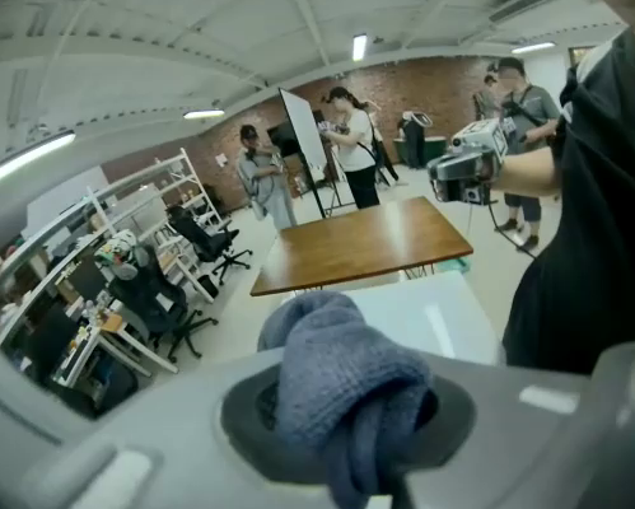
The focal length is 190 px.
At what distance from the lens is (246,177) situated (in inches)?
74.92

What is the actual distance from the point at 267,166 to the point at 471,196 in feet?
6.47

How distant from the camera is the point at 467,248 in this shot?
63.1 cm

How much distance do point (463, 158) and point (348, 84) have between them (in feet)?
14.23

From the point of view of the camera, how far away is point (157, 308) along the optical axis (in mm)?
1317

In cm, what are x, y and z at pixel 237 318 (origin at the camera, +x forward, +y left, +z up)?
(176.3, 78.1, -62.5)

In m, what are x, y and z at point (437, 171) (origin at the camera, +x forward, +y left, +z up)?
(0.263, -0.194, 0.136)

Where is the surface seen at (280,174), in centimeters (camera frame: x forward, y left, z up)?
(197.4, 40.8, 86.1)

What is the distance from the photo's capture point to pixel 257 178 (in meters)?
1.90

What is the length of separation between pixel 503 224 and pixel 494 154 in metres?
2.08

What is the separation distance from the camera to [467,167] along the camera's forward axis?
0.834 feet

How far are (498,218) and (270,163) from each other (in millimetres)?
2616

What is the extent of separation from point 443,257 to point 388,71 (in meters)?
4.28

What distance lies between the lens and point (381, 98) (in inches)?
121.45

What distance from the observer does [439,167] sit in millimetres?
258

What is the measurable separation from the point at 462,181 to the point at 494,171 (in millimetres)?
66

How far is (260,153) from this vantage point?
1.82 metres

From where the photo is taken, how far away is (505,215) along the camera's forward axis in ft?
5.22
